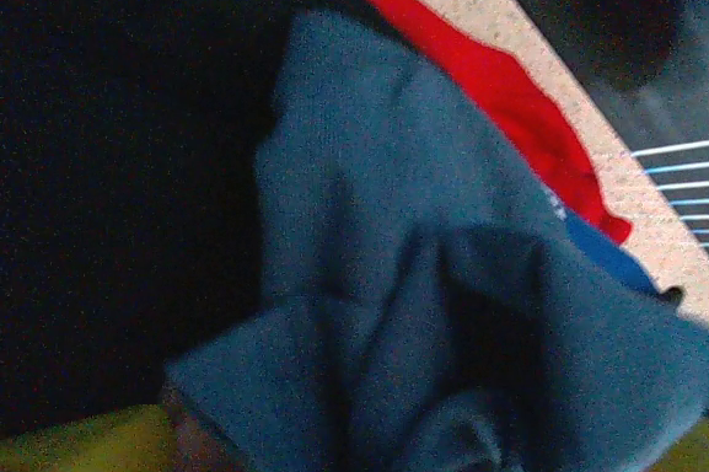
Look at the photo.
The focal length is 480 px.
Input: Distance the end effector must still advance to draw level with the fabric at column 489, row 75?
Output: Close to 16.8 cm.
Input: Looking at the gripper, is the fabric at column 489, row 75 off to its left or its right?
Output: Right, as far as I can tell.
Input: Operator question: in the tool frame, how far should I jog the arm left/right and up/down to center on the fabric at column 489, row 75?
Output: Move 4.0 cm to the right and 4.7 cm up.
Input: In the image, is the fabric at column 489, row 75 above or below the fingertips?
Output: The fabric at column 489, row 75 appears above the fingertips in the image.
